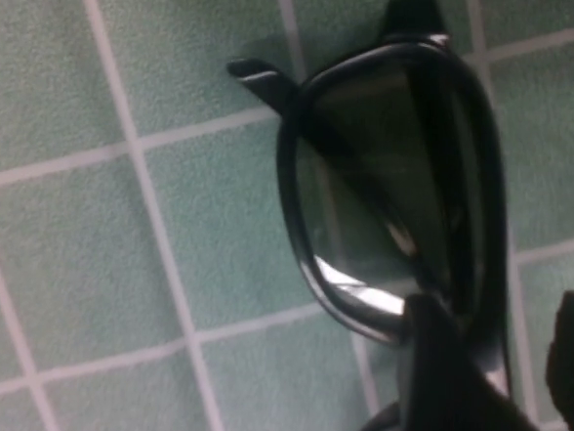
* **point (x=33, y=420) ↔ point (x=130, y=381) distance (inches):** 1.0
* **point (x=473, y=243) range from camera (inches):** 5.2
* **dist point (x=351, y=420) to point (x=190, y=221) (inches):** 2.5
